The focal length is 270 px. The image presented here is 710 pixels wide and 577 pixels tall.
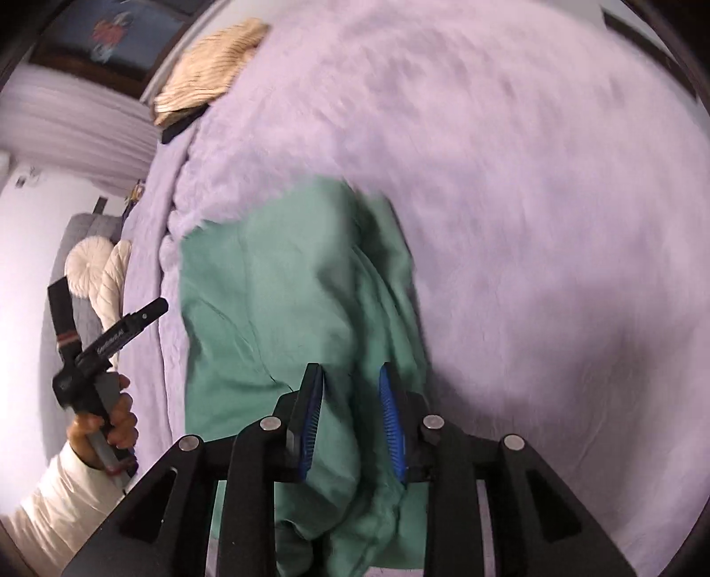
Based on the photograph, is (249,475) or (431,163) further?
(431,163)

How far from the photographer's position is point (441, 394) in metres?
0.143

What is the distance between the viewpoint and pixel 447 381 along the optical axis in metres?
0.142

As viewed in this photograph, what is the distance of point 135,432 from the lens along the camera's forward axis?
196 mm

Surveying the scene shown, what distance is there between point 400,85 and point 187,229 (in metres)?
0.434

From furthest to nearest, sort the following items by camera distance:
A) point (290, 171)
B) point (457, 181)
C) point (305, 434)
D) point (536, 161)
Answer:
1. point (290, 171)
2. point (457, 181)
3. point (536, 161)
4. point (305, 434)

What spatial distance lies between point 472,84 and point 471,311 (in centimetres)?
17.4

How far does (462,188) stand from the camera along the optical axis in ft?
0.483

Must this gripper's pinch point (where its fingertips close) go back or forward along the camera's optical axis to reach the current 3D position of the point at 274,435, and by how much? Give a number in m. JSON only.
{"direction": "back", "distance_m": 0.058}

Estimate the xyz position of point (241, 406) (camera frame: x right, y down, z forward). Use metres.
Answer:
(-0.082, 0.079, 0.185)

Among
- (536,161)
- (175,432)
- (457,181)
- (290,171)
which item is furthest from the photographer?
(175,432)

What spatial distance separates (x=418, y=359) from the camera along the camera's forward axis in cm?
14.1

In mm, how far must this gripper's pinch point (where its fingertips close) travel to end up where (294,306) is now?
50

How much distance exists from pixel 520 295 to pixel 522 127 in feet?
0.357

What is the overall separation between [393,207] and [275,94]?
37.9 cm

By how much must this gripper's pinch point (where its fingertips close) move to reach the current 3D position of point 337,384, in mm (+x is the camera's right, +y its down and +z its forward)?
(-7, 4, 1)

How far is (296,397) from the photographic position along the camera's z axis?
9.5 cm

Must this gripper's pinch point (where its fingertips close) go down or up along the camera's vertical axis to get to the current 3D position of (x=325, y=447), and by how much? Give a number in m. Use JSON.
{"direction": "down", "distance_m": 0.036}

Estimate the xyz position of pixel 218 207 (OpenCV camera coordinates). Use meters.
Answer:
(-0.189, -0.135, 0.343)

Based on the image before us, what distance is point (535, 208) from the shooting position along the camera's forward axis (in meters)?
0.117

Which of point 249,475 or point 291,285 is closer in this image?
point 249,475

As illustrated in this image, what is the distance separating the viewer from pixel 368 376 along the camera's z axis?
0.139 meters

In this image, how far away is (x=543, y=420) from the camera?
0.335ft

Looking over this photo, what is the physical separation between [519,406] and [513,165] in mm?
136

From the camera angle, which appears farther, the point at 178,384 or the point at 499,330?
the point at 178,384

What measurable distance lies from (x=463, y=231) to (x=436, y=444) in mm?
121

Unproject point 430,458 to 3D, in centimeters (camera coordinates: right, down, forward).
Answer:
(2.2, 4.3, 6.4)
